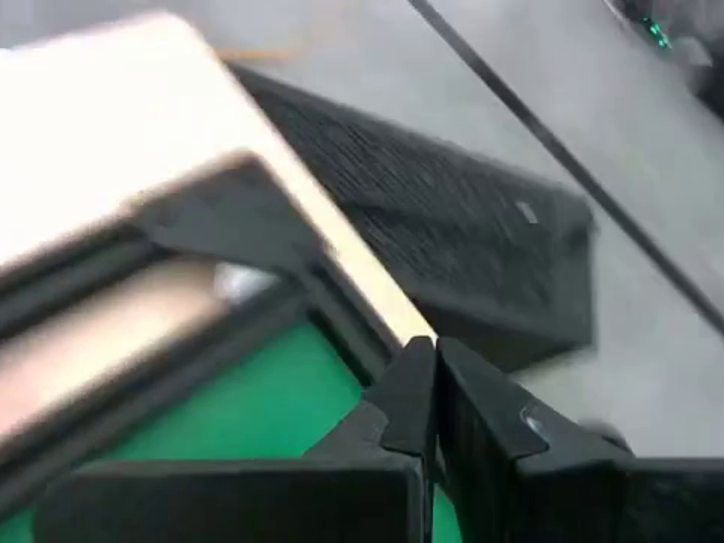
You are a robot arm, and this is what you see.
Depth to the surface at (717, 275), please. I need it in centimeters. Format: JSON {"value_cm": 134.3}
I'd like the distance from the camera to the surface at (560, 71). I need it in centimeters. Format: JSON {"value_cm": 143.5}
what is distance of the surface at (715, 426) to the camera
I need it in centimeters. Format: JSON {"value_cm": 115.1}
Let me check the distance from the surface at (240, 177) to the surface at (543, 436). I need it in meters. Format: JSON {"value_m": 0.177}
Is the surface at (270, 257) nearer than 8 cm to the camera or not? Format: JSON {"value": false}
